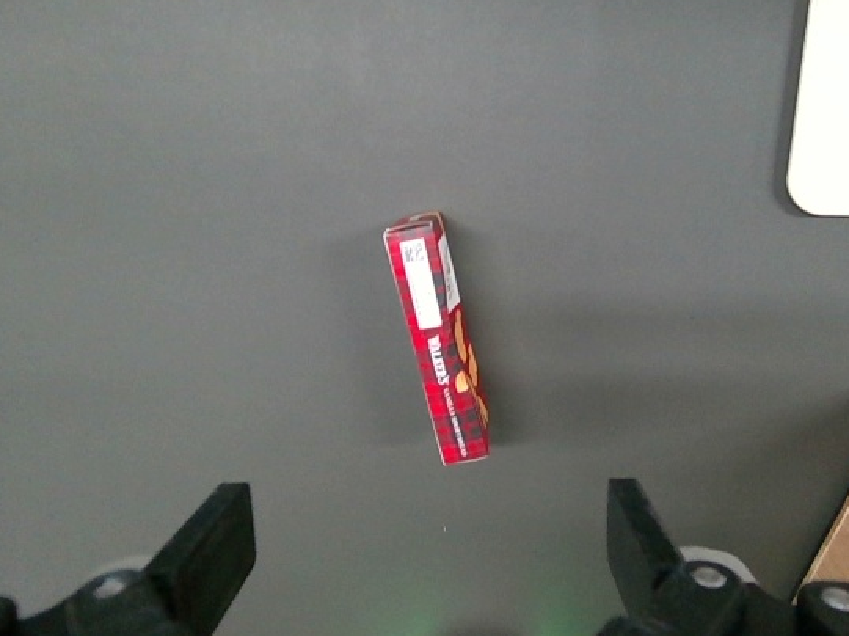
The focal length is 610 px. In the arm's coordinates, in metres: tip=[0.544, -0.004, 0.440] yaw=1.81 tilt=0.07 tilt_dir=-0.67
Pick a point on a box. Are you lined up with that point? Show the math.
Box: at (415, 242)
Spot straight below the gripper: (481, 247)
Gap right in the image: about -0.050 m
Gap up in the image: about 0.018 m
Image right, in the arm's axes = (cos(yaw), sin(yaw)) = (cos(1.81), sin(1.81)) = (-0.237, 0.972)
Image up, in the arm's axes = (-sin(yaw), cos(yaw)) = (-0.972, -0.237)
Move = gap right * image right + gap up * image up = -0.050 * (-0.237, 0.972) + 0.018 * (-0.972, -0.237) = (-0.006, -0.053) m
New position = tip + move = (0.544, -0.004) + (-0.006, -0.053) = (0.538, -0.057) m
Distance to move = sqrt((-0.006)^2 + (-0.053)^2) = 0.053 m
Lined up (within 0.02 m)? 0.053 >= 0.02, so no
